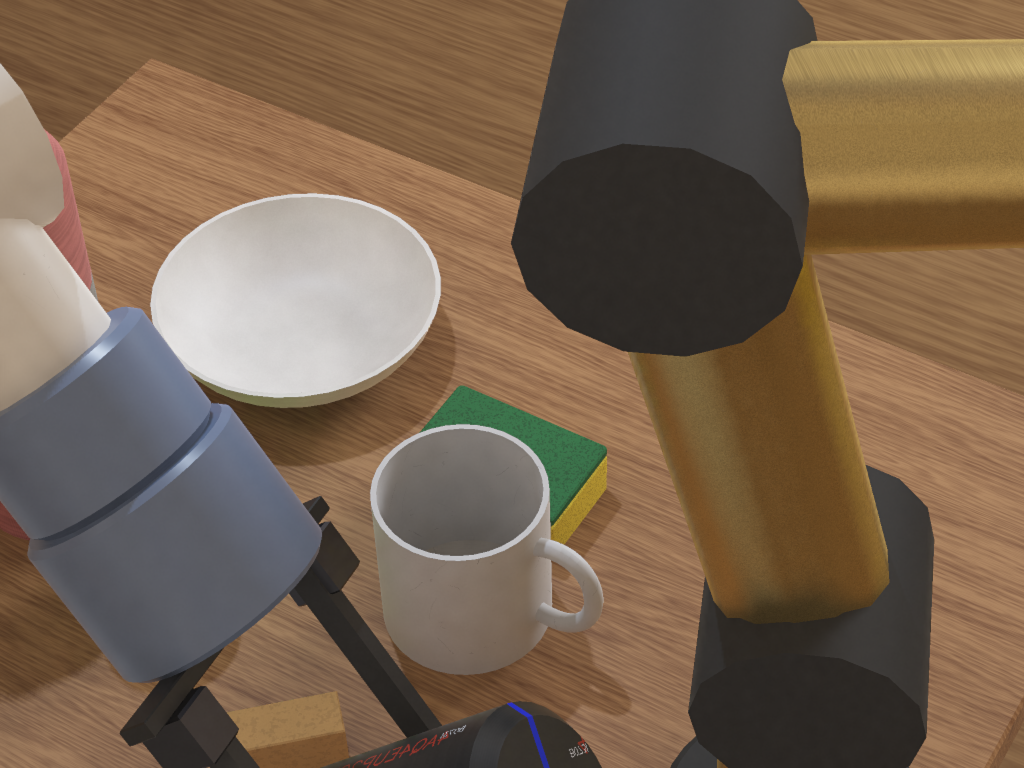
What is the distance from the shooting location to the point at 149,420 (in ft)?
2.23

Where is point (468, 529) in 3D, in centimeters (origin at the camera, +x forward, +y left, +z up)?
(126.2, 2.4, -8.0)

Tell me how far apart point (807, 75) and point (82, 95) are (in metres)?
2.10

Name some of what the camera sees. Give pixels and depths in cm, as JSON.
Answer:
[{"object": "box", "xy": [294, 732], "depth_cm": 115.2}]

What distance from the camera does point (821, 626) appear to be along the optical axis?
938 millimetres

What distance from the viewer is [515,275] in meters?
1.42

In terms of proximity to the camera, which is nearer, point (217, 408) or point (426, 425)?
point (217, 408)

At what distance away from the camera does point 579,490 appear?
1.26 meters

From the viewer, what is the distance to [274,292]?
1.41 meters

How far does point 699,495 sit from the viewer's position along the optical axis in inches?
35.48

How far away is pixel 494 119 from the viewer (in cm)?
273.9

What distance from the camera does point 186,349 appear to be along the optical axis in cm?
135.1

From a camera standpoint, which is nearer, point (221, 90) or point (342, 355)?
point (342, 355)

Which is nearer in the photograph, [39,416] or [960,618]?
[39,416]

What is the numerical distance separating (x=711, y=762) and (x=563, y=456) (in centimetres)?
21.3

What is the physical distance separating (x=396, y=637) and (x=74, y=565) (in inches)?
21.49

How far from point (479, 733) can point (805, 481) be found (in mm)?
228

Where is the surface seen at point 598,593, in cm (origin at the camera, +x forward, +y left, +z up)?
(116.7, -4.4, -10.6)
